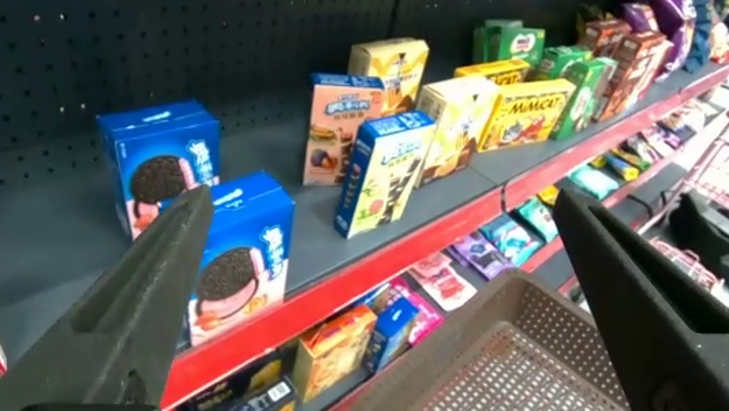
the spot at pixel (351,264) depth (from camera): 53 centimeters
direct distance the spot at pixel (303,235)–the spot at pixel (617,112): 86 centimeters
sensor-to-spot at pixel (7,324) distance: 40 centimeters
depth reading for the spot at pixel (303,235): 54 centimeters
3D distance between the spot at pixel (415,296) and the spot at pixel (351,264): 57 centimeters
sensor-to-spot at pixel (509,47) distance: 92 centimeters
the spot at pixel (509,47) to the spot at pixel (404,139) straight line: 57 centimeters
